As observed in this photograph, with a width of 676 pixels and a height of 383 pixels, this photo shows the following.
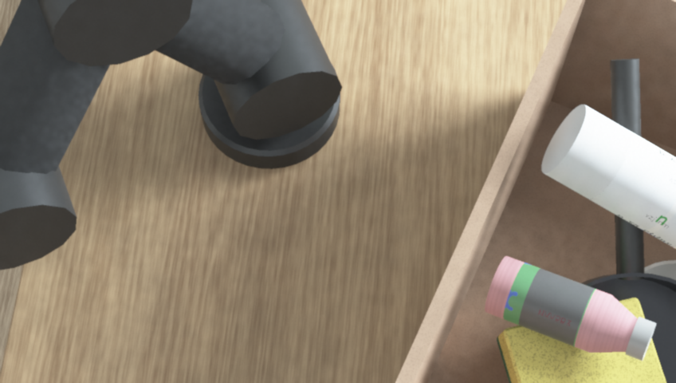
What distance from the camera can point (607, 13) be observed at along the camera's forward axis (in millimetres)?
1016

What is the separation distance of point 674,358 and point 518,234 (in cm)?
18.4

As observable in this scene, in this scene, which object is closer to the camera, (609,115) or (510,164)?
(510,164)

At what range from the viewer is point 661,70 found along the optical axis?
1053mm

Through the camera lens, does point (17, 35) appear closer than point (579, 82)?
Yes

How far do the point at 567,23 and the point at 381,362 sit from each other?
33.9 centimetres

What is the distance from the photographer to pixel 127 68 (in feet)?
3.907

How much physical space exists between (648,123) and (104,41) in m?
0.536

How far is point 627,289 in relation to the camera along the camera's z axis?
102.7 centimetres

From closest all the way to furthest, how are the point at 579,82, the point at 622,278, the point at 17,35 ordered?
the point at 17,35 < the point at 622,278 < the point at 579,82

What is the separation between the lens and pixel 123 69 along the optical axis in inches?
46.87

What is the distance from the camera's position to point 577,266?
1.102 meters

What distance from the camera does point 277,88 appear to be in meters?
1.026

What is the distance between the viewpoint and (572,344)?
891 millimetres

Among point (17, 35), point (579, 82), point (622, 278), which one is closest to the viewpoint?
point (17, 35)

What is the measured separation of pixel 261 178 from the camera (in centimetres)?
114.1

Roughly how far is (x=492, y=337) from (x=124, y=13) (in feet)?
1.470

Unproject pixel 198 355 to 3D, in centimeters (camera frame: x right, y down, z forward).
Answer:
(-12.5, 14.6, 106.8)

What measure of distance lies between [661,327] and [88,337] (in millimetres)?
503

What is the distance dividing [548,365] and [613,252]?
234mm

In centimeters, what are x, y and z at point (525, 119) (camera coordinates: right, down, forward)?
(14.4, -5.5, 92.0)

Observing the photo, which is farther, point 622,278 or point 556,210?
point 556,210

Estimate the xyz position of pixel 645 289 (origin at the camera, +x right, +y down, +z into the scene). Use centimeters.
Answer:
(26.3, 8.4, 102.5)
